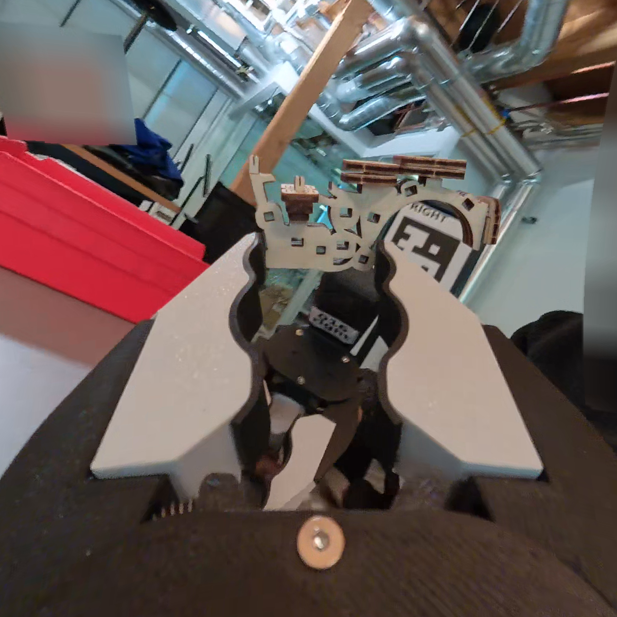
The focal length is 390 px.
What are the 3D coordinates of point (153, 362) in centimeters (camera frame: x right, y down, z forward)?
(-3.1, 1.0, 8.4)

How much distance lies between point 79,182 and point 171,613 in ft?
2.082

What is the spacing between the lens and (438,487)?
6.5 cm

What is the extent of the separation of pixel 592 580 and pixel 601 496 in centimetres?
1.3

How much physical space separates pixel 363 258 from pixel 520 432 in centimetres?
8.1

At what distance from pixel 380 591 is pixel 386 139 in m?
4.773

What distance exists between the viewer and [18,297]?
14.62 inches

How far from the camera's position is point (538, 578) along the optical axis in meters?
0.049

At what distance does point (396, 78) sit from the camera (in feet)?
9.701

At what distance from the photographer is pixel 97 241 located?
0.419 m

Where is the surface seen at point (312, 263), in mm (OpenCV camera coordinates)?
(2, -17, 137)

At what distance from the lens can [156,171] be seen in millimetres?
1695

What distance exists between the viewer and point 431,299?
0.099 meters

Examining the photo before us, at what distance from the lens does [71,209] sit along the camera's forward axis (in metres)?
0.398

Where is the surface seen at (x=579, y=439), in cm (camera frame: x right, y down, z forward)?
(4.7, 2.2, 6.7)

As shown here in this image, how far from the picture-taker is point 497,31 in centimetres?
270.0
